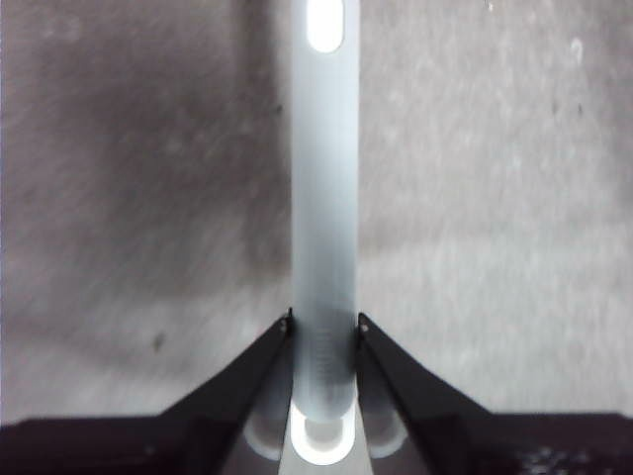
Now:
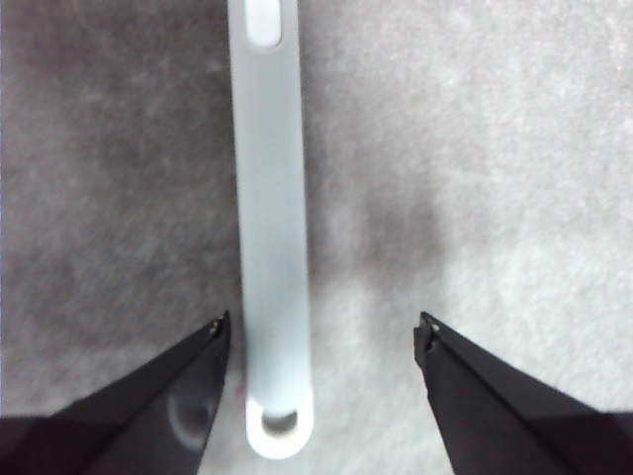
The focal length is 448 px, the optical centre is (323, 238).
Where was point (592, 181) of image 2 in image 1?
[491, 200]
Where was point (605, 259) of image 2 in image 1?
[503, 253]
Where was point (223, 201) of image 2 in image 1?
[249, 210]
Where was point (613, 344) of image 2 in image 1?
[512, 312]
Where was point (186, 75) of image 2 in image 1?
[227, 134]
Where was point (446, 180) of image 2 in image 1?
[391, 199]
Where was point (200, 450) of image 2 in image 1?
on the gripper
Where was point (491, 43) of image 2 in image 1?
[417, 111]
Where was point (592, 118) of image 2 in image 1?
[489, 158]
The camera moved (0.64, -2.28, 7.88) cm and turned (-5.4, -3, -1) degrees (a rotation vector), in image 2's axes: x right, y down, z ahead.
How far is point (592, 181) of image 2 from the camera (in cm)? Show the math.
In image 1: (491, 200)
Lens distortion: small
Corrected for the turn = (491, 200) rotated by (5.4, 3, 1) degrees = (522, 159)
Disparity in x = 522 - 592 = -70 px
Pixels from centre = 522 - 323 = 199 px
Depth = (focal length * move right - pixels from centre * move ahead) / disparity = (448 * 0.64 - 199 * 7.88) / (-70) = (286.72 - 1568.12) / (-70) = -1281.4 / (-70) = 18.3 cm
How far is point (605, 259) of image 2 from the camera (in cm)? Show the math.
In image 1: (503, 253)
Lens distortion: small
Corrected for the turn = (503, 253) rotated by (5.4, 3, 1) degrees = (531, 214)
Disparity in x = 531 - 605 = -74 px
Pixels from centre = 531 - 323 = 208 px
Depth = (focal length * move right - pixels from centre * move ahead) / disparity = (448 * 0.64 - 208 * 7.88) / (-74) = (286.72 - 1639.04) / (-74) = -1352.32 / (-74) = 18.3 cm
